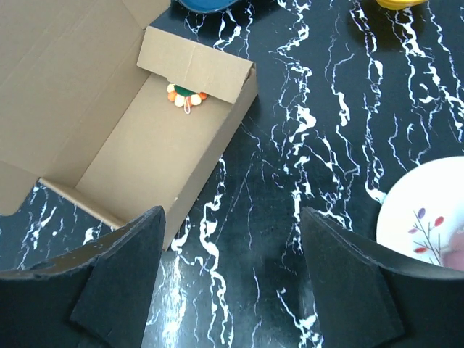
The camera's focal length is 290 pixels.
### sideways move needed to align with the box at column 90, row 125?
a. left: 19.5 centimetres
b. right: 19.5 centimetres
a. left: 19.5 centimetres

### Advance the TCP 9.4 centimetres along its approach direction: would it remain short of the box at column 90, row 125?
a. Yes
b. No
a. Yes

